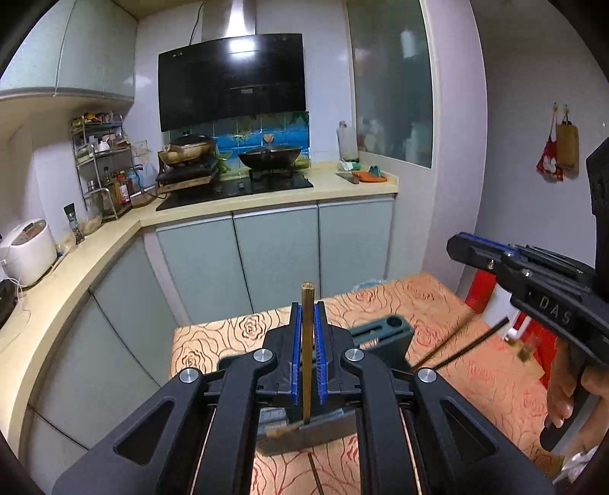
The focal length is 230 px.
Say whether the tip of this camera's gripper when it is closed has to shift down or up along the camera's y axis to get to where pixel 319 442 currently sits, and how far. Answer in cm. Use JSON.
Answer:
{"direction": "down", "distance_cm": 21.8}

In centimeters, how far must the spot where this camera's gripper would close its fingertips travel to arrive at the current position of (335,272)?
105.9

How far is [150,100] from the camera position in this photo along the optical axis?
98.5 cm

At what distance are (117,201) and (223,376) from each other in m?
1.280

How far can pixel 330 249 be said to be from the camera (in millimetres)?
1106

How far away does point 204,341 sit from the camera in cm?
42.6

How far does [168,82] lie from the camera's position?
882 millimetres

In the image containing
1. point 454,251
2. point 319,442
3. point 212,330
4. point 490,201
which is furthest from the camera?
point 490,201

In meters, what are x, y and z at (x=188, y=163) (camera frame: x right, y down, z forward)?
(-0.558, -0.429, 0.977)

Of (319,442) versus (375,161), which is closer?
(319,442)

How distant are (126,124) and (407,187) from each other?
5.487 ft

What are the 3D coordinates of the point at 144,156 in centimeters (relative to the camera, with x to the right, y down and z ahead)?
(-100.8, -61.0, 113.9)

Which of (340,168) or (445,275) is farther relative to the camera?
(340,168)

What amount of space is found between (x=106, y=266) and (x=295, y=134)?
1231mm

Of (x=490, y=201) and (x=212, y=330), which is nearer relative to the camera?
(x=212, y=330)

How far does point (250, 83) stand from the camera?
1016mm

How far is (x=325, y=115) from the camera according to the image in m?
1.291

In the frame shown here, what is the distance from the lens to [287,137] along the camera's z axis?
1.317 metres

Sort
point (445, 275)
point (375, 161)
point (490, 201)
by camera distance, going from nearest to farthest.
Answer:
point (445, 275) → point (375, 161) → point (490, 201)

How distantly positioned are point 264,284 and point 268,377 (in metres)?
1.078

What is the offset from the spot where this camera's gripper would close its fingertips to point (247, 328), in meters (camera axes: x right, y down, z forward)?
(-0.116, 0.121, 0.327)

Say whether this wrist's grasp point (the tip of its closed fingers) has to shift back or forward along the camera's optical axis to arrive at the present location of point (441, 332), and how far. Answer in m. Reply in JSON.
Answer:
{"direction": "forward", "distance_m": 0.273}

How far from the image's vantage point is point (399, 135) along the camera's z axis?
3.002ft

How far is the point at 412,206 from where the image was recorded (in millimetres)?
926

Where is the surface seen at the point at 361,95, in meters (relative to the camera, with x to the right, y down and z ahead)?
(0.346, -0.941, 1.150)

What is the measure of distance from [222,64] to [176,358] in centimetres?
136.1

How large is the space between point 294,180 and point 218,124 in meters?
0.621
